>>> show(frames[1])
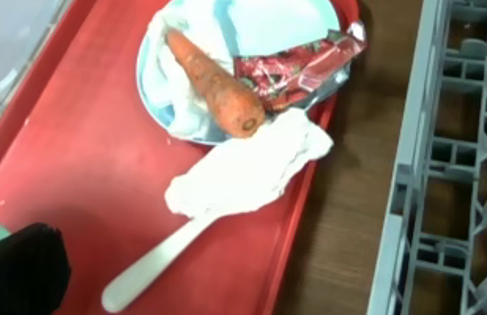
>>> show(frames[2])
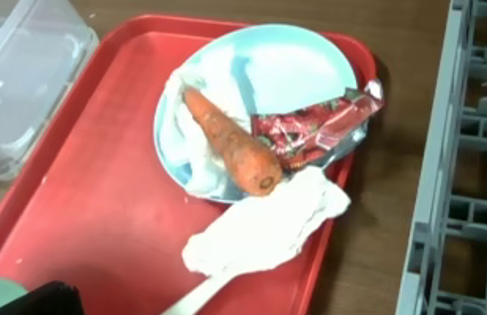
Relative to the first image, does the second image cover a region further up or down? Up
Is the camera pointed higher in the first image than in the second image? No
